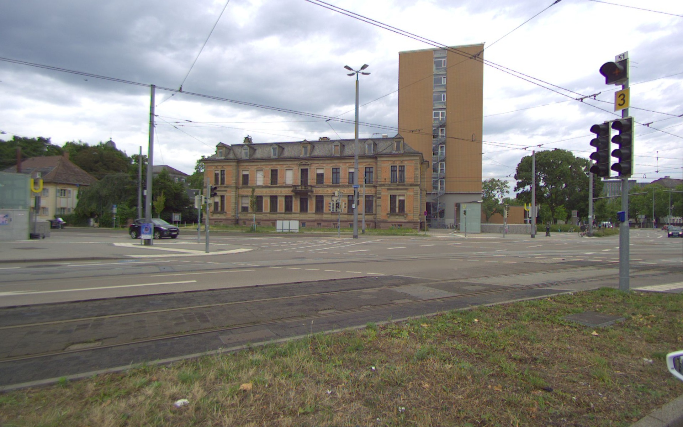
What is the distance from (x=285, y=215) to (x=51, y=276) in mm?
47468

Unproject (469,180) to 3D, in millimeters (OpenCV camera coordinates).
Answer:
(26839, -7260, 74841)

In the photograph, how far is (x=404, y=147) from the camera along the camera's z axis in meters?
51.2

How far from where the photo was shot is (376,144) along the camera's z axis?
177ft

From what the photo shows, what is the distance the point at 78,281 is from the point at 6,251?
9306 millimetres

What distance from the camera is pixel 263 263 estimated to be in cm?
1191

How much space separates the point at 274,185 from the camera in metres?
56.5

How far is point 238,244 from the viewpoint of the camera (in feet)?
68.5

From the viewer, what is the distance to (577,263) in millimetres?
12906

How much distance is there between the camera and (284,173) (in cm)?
5638

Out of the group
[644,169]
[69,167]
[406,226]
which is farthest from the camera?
[69,167]

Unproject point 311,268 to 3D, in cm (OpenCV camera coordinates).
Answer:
(-99, 153, 1056)

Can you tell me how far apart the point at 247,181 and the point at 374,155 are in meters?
21.3

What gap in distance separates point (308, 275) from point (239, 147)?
2204 inches

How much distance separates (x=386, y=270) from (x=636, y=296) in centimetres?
557

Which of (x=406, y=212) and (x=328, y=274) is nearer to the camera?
(x=328, y=274)

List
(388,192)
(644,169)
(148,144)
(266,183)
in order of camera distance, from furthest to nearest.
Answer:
(266,183)
(388,192)
(644,169)
(148,144)

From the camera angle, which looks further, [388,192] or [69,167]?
[69,167]

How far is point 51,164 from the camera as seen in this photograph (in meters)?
64.1

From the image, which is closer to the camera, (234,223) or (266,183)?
(234,223)

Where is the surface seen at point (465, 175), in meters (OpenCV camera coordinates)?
(25.92, -8.25, 75.10)

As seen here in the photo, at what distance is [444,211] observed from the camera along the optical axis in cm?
7642

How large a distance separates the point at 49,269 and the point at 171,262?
3151mm
